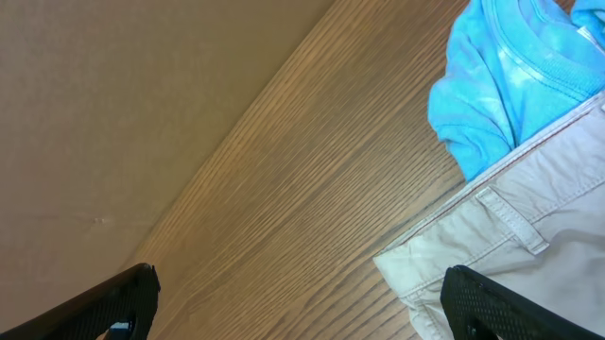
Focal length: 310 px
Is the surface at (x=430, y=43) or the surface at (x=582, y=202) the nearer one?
The surface at (x=582, y=202), I think.
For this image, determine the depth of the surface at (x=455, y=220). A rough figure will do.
Somewhere near 244mm.
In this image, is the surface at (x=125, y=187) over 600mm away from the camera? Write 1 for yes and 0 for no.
0
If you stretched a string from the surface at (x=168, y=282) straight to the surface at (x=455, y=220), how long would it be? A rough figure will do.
Close to 434mm.
